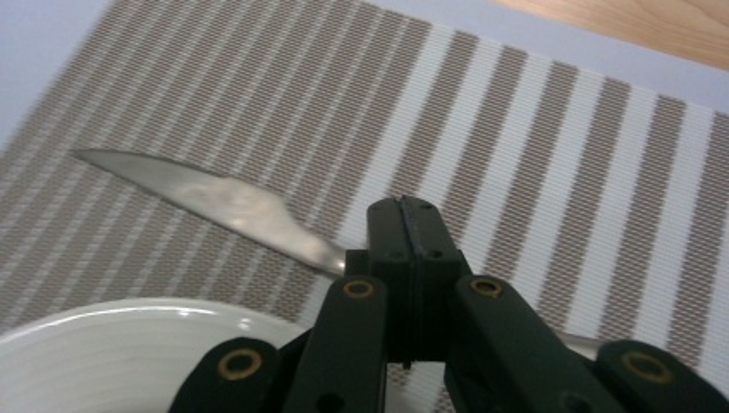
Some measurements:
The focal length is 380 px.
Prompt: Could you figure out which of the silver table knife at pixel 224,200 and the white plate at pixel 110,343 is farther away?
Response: the silver table knife

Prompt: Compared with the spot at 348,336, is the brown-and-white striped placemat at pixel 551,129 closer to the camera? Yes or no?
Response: no

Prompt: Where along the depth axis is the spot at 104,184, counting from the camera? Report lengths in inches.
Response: approximately 6 inches

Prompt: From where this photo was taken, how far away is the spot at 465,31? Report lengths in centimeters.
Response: approximately 17 centimeters

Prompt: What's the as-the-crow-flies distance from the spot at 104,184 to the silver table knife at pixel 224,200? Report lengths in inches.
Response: approximately 2 inches

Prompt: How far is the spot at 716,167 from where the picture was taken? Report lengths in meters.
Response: approximately 0.15 meters

